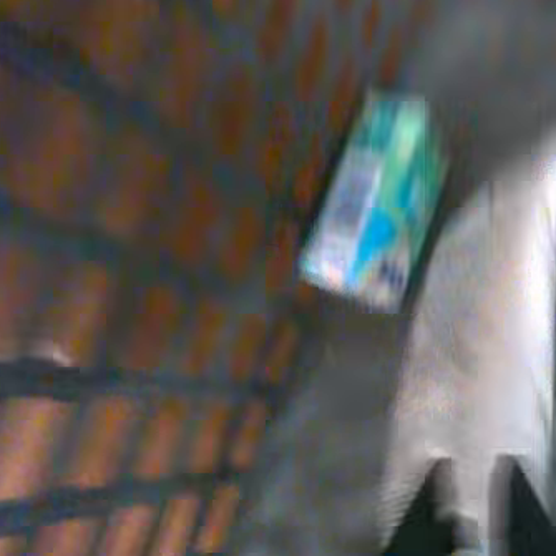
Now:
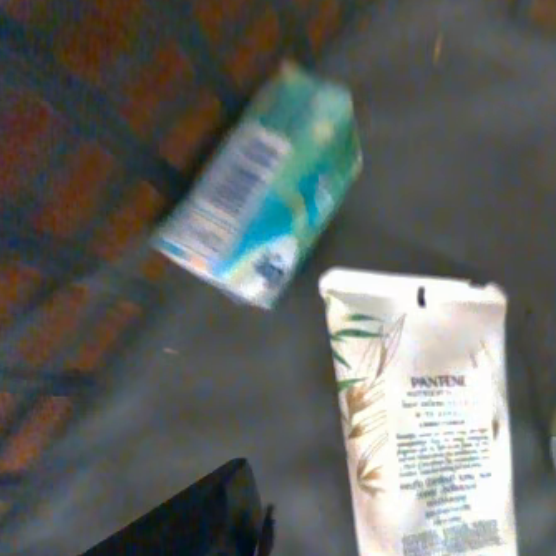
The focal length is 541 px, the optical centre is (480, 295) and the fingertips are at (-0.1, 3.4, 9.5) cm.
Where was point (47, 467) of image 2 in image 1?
[259, 462]
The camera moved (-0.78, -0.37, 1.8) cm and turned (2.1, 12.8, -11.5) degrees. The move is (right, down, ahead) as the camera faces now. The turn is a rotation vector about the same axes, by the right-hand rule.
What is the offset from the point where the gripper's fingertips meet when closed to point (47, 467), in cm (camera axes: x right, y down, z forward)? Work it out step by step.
In image 1: (259, 462)
Lens distortion: small
With the camera's turn undone = (259, 462) rotated by (-2.1, -12.8, 11.5) degrees = (60, 441)
Parallax in y = 441 - 467 = -26 px
Pixels from centre = 441 - 295 = 146 px
Depth = (focal length × move down - pixels from centre × move ahead) / parallax = (541 × (-0.37) - 146 × 1.8) / (-26) = (-200.17 - 262.8) / (-26) = -462.97 / (-26) = 17.8 cm
Right of the camera ≈ -14.5 cm
Down from the camera ≈ 5.7 cm
Offset = (right, down, depth) - fingertips = (-14.5, 5.7, 17.8) - (-0.1, 3.4, 9.5) = (-14.4, 2.3, 8.3) cm
Would the fingertips close on that exact spot? no
